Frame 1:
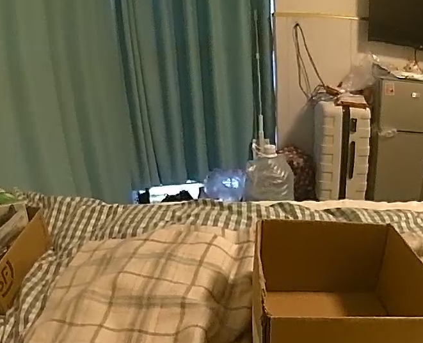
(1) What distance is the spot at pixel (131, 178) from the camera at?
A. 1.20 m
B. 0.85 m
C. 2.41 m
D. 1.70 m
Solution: C
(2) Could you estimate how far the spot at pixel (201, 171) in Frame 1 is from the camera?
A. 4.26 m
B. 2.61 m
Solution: B
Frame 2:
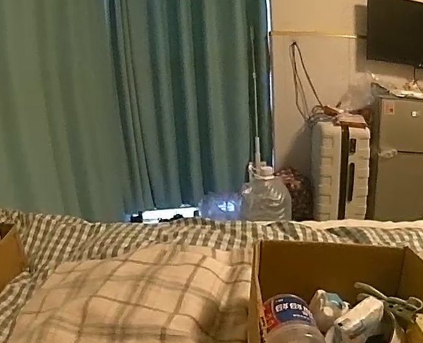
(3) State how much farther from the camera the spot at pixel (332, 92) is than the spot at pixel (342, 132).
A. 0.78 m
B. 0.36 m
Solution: B
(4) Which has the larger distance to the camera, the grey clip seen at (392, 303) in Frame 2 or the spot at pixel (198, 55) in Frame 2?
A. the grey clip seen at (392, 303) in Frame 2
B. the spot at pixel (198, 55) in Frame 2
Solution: B
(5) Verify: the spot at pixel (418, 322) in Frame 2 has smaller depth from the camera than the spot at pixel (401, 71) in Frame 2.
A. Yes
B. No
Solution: A
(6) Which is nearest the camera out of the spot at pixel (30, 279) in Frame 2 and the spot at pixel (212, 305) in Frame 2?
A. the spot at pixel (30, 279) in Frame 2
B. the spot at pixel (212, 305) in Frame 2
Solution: B
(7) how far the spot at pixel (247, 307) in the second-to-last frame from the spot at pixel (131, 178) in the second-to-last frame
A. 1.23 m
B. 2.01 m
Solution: B
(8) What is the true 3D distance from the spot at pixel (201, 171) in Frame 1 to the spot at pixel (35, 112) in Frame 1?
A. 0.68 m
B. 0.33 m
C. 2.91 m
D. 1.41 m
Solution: D
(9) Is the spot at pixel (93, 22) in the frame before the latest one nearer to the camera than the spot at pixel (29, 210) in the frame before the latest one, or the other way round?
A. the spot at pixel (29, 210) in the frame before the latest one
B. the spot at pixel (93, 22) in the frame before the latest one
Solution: A
